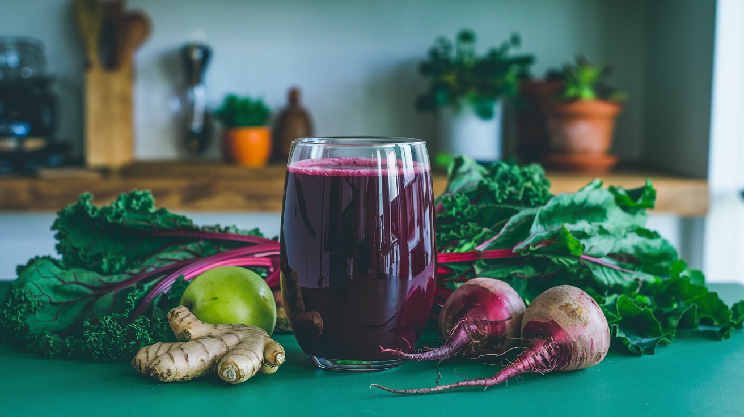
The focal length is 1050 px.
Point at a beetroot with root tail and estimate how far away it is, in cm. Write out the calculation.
Position in the image: (549, 339)
Opposite edges: (372, 386), (603, 314)
Size in pixels = sqrt((603 - 372)**2 + (386 - 314)**2) = 242 px
Real size ~ 13.2 cm
Depth = focal length * real size / size in pixels = 1050 * 13.2 / 242 = 57.3 cm
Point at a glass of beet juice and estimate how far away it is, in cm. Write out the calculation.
Position in the image: (358, 249)
Opposite edges: (355, 369), (360, 137)
Size in pixels = sqrt((360 - 355)**2 + (369 - 137)**2) = 232 px
Real size ~ 12.6 cm
Depth = focal length * real size / size in pixels = 1050 * 12.6 / 232 = 57.0 cm
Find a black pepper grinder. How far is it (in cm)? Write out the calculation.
Position in the image: (197, 97)
Opposite edges: (195, 42), (197, 154)
Size in pixels = sqrt((197 - 195)**2 + (154 - 42)**2) = 112 px
Real size ~ 18.0 cm
Depth = focal length * real size / size in pixels = 1050 * 18.0 / 112 = 168.8 cm
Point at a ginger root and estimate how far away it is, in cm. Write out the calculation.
Position in the image: (209, 352)
Opposite edges: (138, 352), (283, 350)
Size in pixels = sqrt((283 - 138)**2 + (352 - 350)**2) = 145 px
Real size ~ 7.8 cm
Depth = focal length * real size / size in pixels = 1050 * 7.8 / 145 = 56.5 cm
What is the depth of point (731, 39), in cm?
142.4
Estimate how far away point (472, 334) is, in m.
0.590
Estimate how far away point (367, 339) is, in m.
0.574
